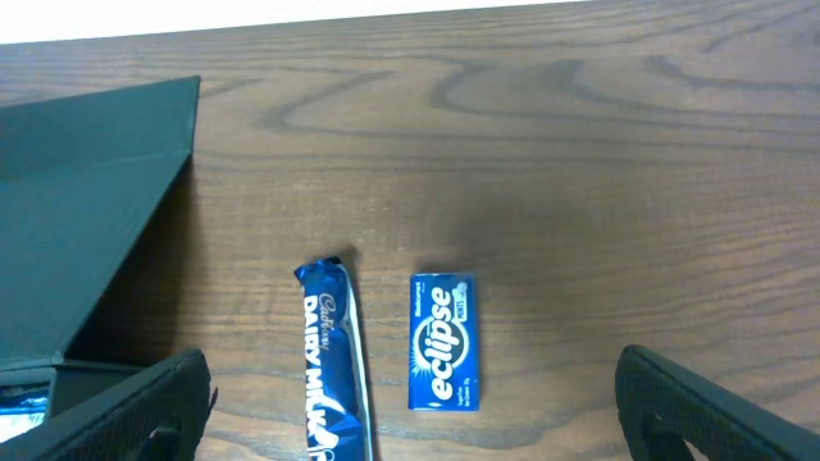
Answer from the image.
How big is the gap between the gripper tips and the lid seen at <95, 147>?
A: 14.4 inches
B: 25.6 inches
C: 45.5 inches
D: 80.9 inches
A
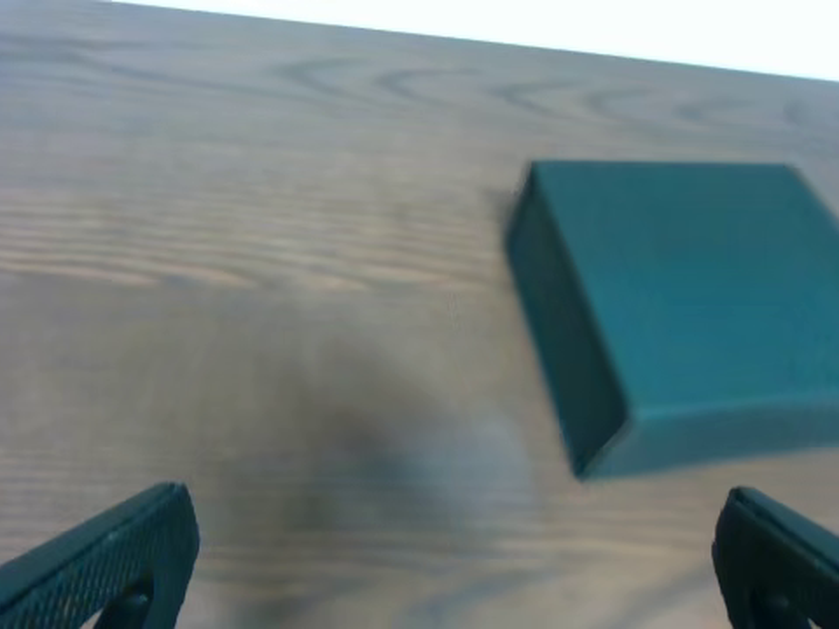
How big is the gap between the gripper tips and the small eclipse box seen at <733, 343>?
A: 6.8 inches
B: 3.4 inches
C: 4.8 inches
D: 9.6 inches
D
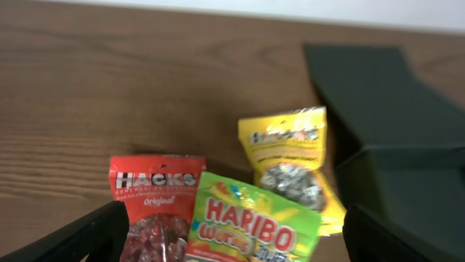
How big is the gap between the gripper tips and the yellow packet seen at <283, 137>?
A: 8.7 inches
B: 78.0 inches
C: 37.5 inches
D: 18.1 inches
A
